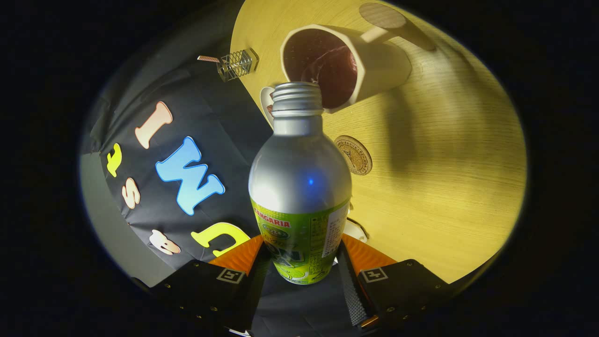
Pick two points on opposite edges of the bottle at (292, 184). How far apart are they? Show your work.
Actual span ≈ 5.8 cm
Endpoints: (250, 197), (348, 168)
Span in the image = √((348 − 250)² + (197 − 168)²) = 102 px
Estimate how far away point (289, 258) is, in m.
0.093
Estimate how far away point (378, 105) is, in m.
0.164
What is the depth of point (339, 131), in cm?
26.6
